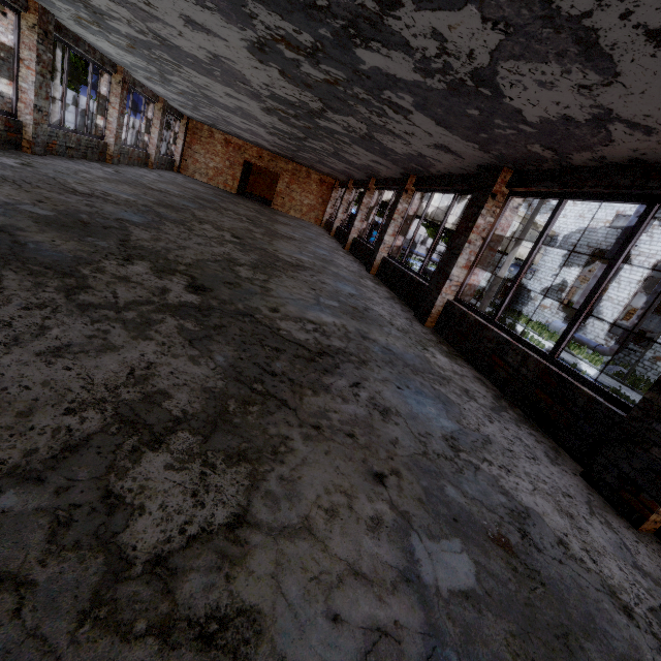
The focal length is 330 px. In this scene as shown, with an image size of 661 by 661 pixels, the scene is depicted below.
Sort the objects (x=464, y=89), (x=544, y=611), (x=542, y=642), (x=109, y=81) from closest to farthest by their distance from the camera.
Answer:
(x=542, y=642) → (x=544, y=611) → (x=464, y=89) → (x=109, y=81)

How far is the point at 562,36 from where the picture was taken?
95.7 inches

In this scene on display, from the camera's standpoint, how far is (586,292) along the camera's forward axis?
76.1 feet

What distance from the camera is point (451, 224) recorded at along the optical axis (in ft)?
88.1

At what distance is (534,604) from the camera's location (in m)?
1.80

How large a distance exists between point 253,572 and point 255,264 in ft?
18.4

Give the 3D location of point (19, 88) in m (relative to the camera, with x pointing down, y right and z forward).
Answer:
(-5.76, -7.40, 7.86)

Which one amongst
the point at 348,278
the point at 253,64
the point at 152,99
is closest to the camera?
the point at 253,64

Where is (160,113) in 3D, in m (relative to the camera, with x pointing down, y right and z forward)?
(-10.31, -8.06, 15.68)

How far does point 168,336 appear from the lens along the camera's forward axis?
294 centimetres

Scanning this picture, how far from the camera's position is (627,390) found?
606 inches

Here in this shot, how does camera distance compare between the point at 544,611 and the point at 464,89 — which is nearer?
the point at 544,611

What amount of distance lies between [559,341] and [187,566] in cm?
470

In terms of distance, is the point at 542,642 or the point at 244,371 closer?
the point at 542,642

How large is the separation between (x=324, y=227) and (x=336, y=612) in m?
22.8

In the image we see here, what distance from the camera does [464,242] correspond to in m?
6.36

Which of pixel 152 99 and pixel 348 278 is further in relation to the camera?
pixel 152 99

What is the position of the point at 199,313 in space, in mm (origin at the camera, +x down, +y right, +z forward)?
(-185, -1415, 3580)

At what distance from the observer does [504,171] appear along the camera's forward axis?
231 inches

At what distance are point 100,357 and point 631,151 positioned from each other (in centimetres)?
556

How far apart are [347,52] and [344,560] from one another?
5046 mm

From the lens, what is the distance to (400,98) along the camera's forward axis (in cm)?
471

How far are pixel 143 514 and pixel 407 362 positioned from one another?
11.9ft
